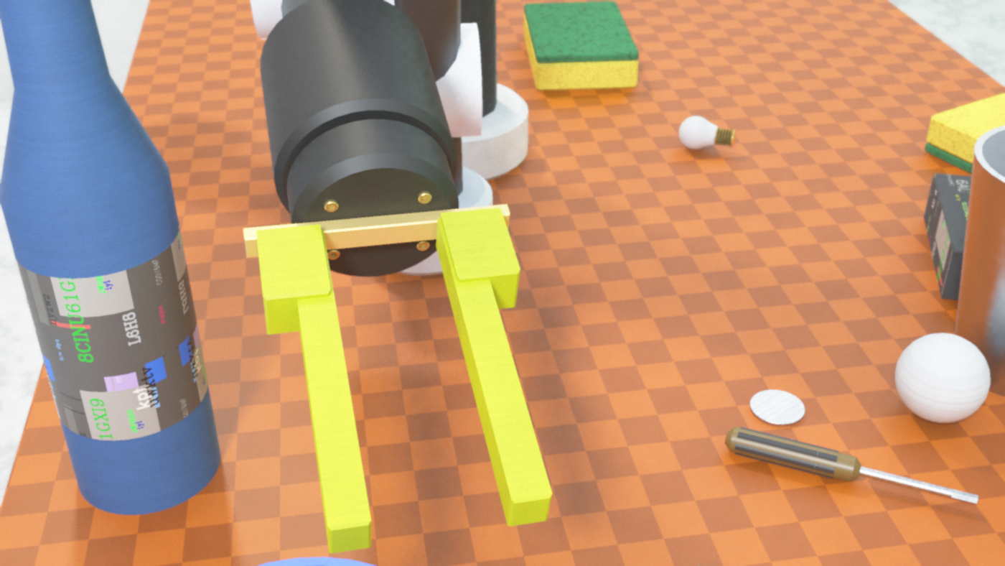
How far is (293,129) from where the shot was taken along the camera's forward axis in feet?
1.374

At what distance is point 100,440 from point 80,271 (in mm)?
79

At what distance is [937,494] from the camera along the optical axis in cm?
46.8

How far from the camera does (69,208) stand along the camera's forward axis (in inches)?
15.44

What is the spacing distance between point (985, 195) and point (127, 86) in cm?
60.9

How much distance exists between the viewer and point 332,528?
0.325m

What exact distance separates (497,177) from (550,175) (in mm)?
34

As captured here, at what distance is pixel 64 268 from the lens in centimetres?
40.3

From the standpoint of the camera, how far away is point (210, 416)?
0.479m

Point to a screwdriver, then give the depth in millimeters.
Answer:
(823, 461), 479 millimeters

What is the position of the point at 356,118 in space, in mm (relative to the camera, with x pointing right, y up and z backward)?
(-53, 60, -417)

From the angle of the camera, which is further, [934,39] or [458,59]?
[934,39]

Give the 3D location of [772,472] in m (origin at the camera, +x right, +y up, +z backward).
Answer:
(0.115, -0.081, -0.487)

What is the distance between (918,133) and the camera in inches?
30.25

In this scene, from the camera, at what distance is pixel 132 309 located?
0.419m

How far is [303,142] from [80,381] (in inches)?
4.90

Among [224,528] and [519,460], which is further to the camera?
[224,528]

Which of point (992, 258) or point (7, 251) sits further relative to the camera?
point (7, 251)

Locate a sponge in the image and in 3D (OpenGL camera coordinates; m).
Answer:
[579, 46], at (0.056, 0.173, -0.832)
